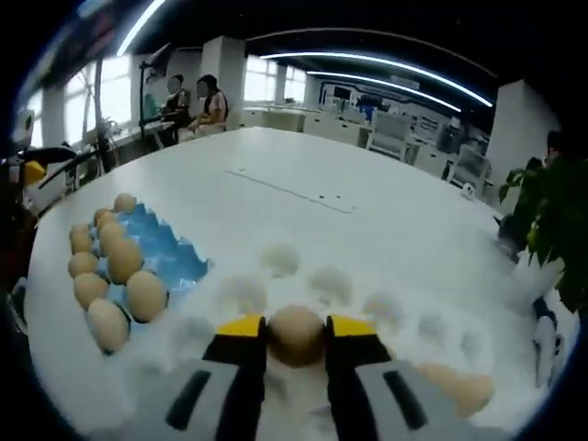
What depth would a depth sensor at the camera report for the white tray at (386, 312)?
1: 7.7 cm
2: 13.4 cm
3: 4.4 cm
2

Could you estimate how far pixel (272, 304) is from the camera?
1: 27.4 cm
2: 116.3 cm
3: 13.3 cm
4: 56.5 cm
3

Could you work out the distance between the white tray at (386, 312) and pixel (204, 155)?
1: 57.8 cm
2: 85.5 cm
1

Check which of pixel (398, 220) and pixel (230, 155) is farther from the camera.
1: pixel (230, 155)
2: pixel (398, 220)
1

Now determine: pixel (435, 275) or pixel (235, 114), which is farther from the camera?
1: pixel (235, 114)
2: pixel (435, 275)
1

